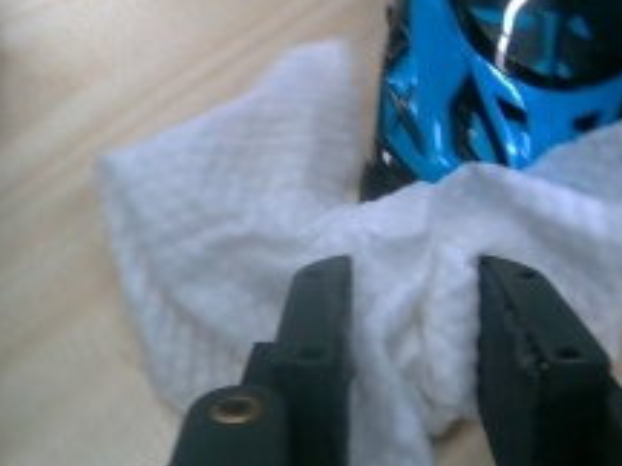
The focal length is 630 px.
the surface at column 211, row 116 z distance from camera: 4.5 inches
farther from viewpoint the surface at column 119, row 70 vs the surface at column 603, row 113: the surface at column 119, row 70
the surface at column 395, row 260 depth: 3.8 inches
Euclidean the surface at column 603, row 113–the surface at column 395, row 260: 2.1 inches
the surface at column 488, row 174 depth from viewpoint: 3.8 inches
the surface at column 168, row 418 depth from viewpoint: 4.1 inches
